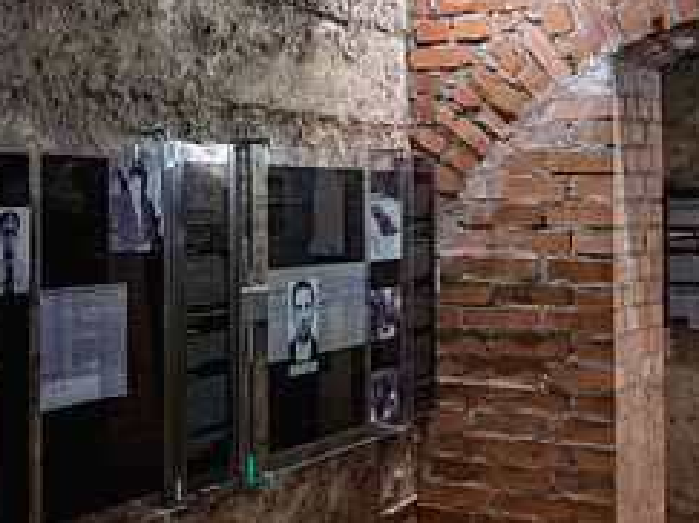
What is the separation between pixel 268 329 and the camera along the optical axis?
10.6 feet

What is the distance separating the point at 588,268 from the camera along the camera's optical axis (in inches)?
159

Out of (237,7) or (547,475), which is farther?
(547,475)

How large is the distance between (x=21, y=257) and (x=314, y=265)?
1180 mm

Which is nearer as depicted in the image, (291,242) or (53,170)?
(53,170)

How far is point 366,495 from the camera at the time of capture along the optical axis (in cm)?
398

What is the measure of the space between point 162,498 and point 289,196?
898 mm

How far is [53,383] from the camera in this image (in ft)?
8.19

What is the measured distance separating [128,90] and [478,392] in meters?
1.88

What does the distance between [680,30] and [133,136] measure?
2.09 metres

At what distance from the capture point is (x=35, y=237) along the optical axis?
2.42 meters

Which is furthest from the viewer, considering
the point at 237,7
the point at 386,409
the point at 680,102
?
the point at 680,102

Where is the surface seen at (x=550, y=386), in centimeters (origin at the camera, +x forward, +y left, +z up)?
(411, -66, -42)

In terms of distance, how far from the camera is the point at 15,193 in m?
2.38

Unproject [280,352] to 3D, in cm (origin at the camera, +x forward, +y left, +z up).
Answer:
(329, 19, -25)

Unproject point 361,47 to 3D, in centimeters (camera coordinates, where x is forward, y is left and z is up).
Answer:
(397, -3, 70)

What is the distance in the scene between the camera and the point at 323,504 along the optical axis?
3735mm

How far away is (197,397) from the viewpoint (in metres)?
2.97

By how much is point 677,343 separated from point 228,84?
449 centimetres

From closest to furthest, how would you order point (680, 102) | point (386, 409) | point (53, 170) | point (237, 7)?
point (53, 170), point (237, 7), point (386, 409), point (680, 102)

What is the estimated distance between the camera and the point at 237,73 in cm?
329

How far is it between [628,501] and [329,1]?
192cm
